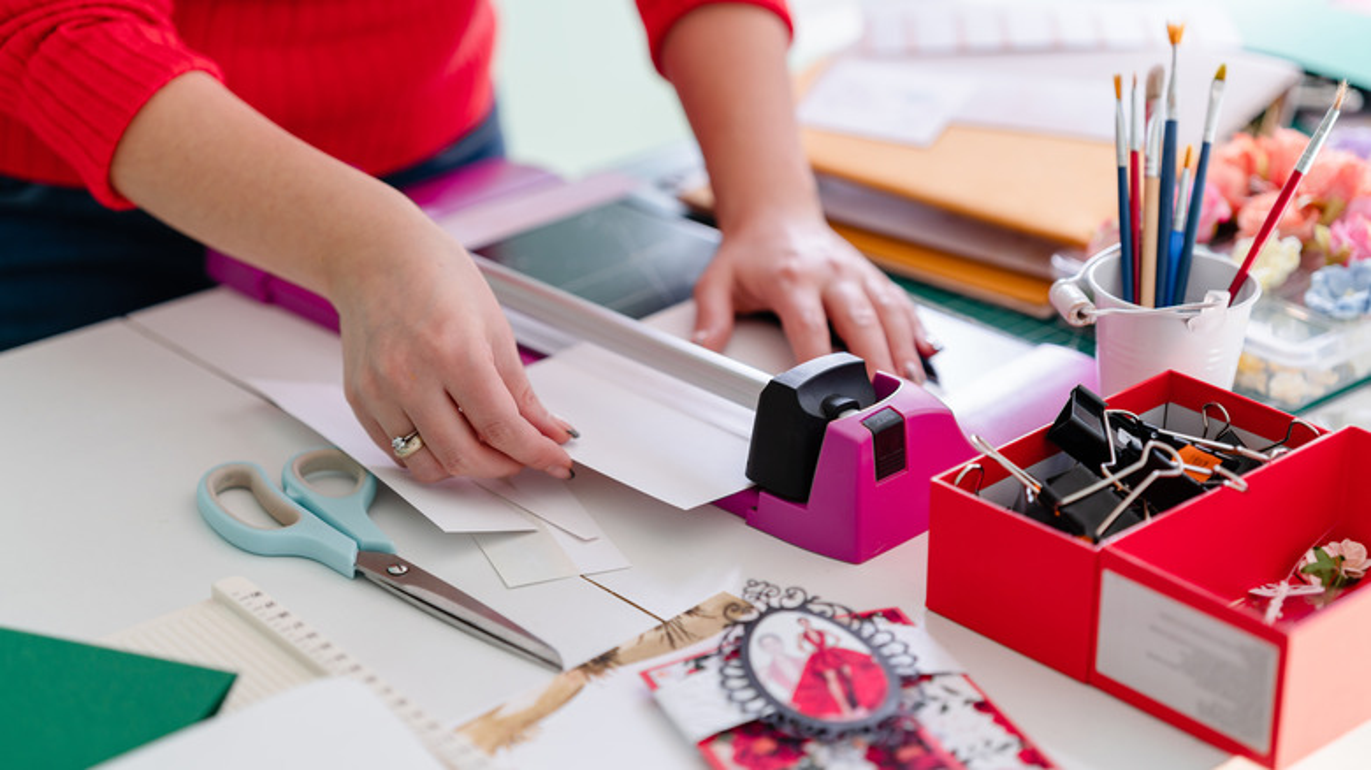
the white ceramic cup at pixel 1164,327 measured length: 9.2cm
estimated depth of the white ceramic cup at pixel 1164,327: 103.0cm
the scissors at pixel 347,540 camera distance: 100.7cm
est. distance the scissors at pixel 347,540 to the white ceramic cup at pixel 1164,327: 41.2cm
